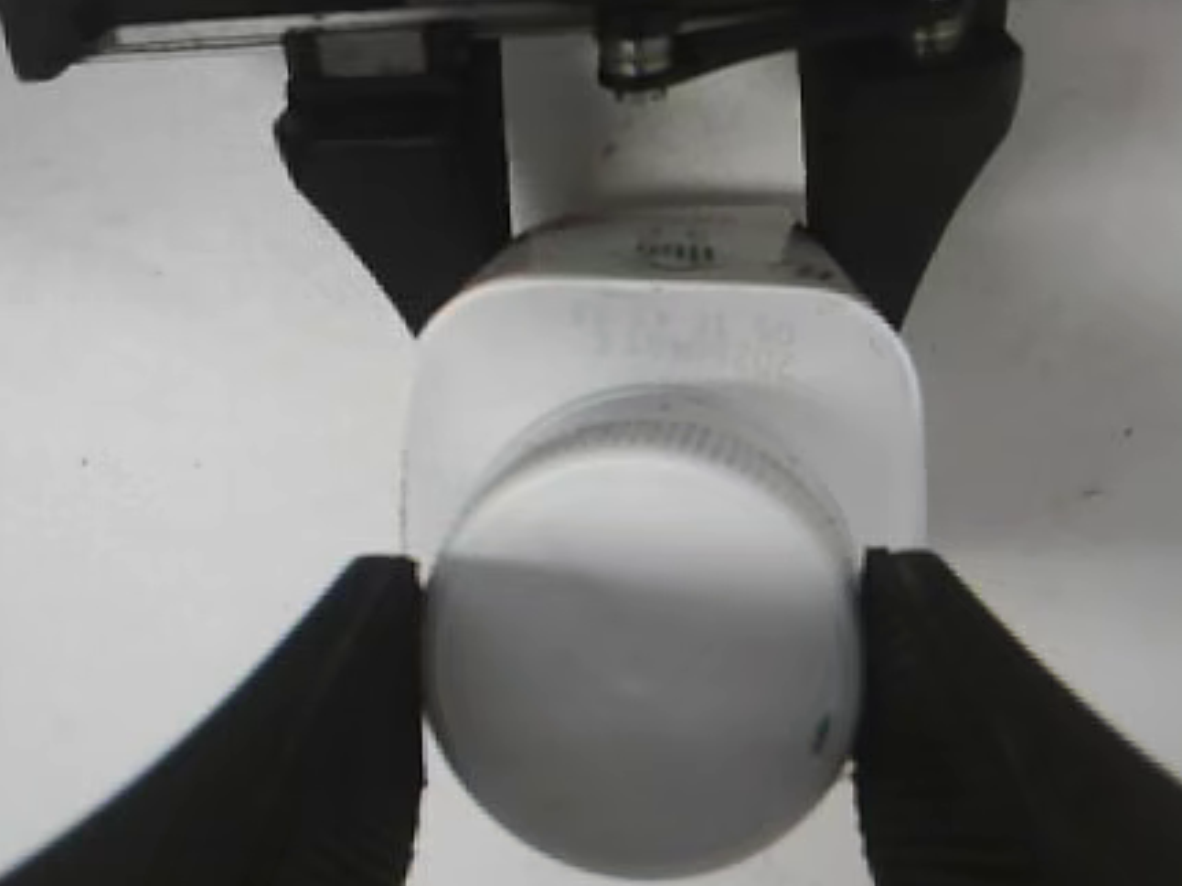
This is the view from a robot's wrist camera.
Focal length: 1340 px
Width across the cap, please. Measure in centimeters. Leave out the unit.
=> 3.6
What depth does the camera see the cap at, in centimeters? Leave out the unit.
=> 11.2
